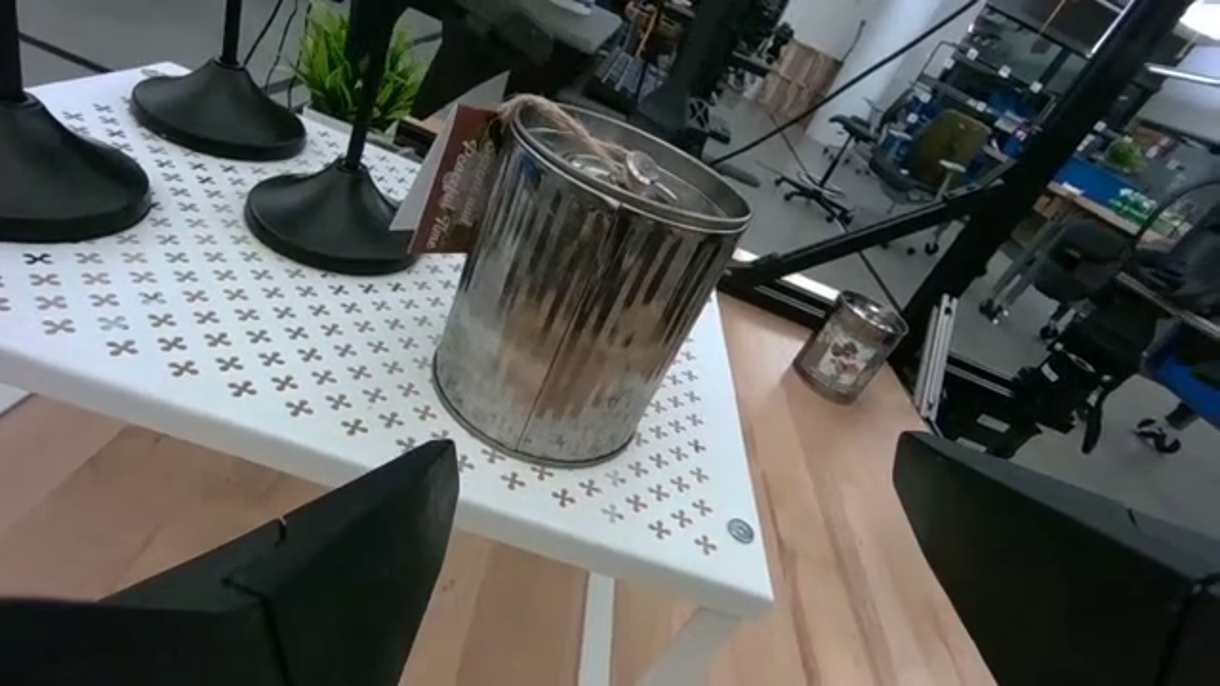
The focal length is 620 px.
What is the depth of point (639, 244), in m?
0.155
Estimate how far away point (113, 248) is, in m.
0.195
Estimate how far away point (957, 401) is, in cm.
80.9
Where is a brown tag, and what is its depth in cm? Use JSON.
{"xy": [447, 199], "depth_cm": 19.0}
